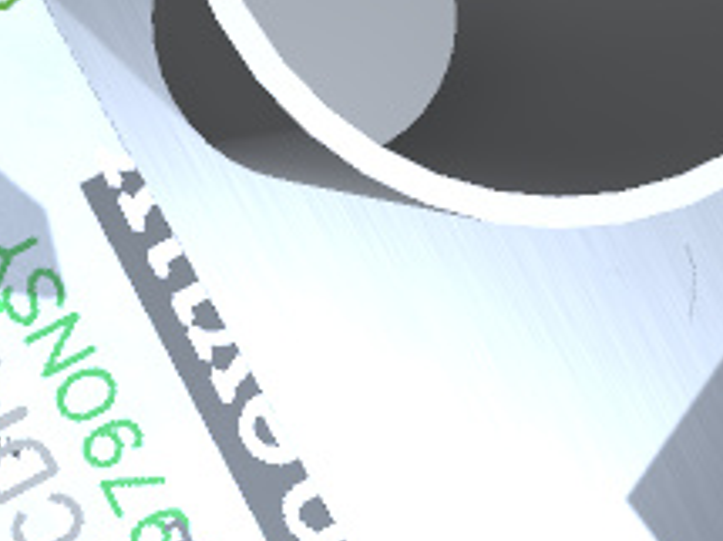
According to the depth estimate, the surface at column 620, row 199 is 120 mm from the camera.
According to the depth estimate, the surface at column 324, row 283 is 200 mm from the camera.
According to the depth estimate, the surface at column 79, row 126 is 187 mm from the camera.
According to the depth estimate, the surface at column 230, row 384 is 195 mm from the camera.
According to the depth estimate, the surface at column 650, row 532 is 219 mm from the camera.
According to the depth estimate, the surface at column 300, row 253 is 198 mm from the camera.
